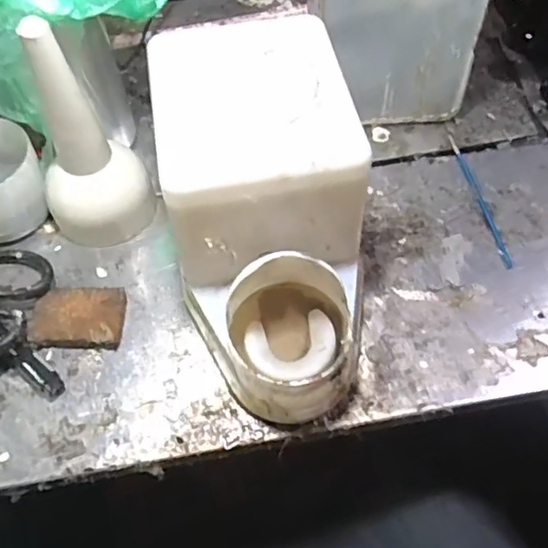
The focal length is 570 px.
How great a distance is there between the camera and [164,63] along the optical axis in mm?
399

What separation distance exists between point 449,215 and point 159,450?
0.314 meters

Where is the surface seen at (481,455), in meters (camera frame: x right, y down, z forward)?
(0.419, 0.367, 1.161)

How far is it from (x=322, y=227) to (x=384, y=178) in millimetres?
167

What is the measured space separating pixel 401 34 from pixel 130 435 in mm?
402

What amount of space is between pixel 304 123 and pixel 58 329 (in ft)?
0.811

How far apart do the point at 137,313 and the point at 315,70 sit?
0.235m

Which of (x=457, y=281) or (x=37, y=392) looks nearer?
(x=37, y=392)

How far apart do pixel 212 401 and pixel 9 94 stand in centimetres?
30.5

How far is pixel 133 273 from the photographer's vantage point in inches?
19.22

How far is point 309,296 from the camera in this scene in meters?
0.441

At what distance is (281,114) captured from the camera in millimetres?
369

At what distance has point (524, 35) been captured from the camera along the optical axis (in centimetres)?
67.4

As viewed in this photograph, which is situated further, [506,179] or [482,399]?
[506,179]

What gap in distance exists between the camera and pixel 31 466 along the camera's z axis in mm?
408

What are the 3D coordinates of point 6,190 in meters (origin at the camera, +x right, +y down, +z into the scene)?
(-0.214, -0.067, 0.461)

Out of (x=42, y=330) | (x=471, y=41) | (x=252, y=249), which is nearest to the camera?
(x=252, y=249)

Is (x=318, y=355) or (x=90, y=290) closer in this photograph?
(x=318, y=355)

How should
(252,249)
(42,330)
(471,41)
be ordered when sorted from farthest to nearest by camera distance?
(471,41) → (42,330) → (252,249)

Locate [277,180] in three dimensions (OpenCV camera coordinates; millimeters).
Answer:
(2, -56, 347)

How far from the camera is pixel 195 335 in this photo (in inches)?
18.00

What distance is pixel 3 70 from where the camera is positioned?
17.71 inches

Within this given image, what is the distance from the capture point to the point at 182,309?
469 millimetres
